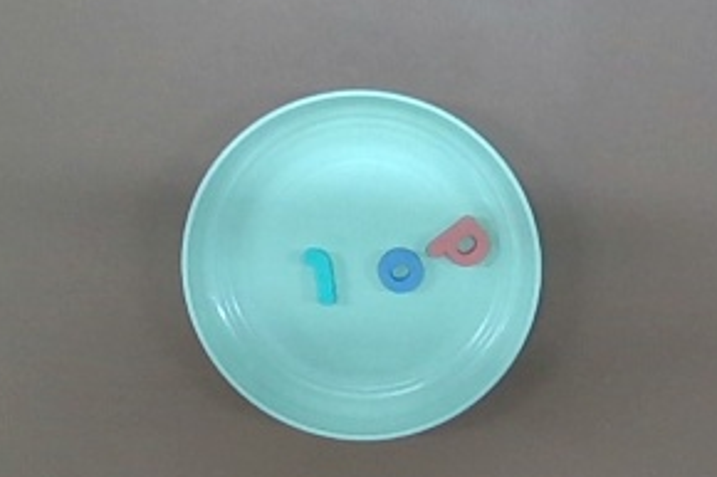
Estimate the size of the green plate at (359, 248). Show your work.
Real size ≈ 19.7 cm
Opposite edges: (184, 265), (540, 265)
Apparent size = 540 − 184 = 356 px
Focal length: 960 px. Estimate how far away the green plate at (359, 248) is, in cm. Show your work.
Depth = focal length × real size / apparent size = 960 × 19.7 / 356 = 53.1 cm
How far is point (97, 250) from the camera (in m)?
0.56
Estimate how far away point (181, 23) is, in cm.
53.2
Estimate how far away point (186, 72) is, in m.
0.54
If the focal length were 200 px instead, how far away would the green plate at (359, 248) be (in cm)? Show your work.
Depth = focal length × real size / apparent size = 200 × 19.7 / 356 = 11.1 cm
